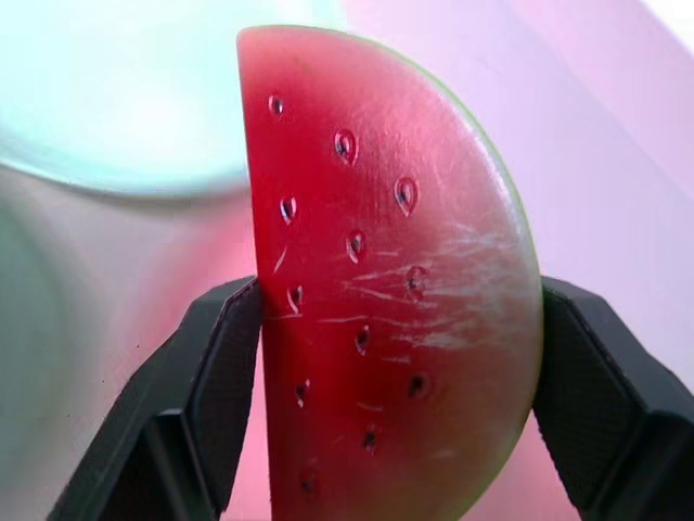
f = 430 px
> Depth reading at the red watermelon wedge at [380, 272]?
Depth: 80 mm.
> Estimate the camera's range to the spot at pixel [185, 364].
Roughly 66 mm from the viewpoint.
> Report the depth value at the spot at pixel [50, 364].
Estimated at 144 mm.
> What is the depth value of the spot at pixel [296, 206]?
Depth: 89 mm.
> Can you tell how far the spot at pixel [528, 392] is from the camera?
Estimated at 73 mm.
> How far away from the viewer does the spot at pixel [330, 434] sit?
Maybe 86 mm.
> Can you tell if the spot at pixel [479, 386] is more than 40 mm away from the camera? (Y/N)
Y
